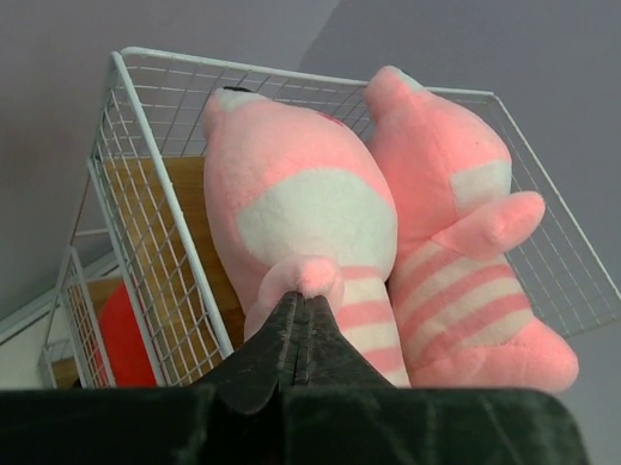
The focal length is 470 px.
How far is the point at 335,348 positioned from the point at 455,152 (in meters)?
0.163

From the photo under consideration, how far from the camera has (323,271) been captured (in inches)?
5.63

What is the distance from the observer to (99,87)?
35.7 centimetres

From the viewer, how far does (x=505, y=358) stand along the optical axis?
0.686ft

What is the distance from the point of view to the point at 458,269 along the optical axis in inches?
9.07

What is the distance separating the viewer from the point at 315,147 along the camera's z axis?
0.186 meters

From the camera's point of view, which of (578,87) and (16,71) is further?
(578,87)

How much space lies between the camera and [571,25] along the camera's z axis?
1.531 feet

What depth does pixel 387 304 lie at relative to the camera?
0.191 metres

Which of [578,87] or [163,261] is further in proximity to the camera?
[578,87]

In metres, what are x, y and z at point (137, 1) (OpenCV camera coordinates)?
(-0.114, -0.152, 0.315)

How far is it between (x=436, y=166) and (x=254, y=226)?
0.350 ft

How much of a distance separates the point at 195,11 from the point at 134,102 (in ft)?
0.725

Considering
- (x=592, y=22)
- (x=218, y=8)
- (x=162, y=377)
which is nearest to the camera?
(x=162, y=377)

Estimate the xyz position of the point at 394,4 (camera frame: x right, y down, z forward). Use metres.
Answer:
(0.099, -0.269, 0.556)

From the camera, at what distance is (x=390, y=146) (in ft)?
0.811

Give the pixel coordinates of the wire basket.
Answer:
(151,179)

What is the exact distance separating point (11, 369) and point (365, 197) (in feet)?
1.717
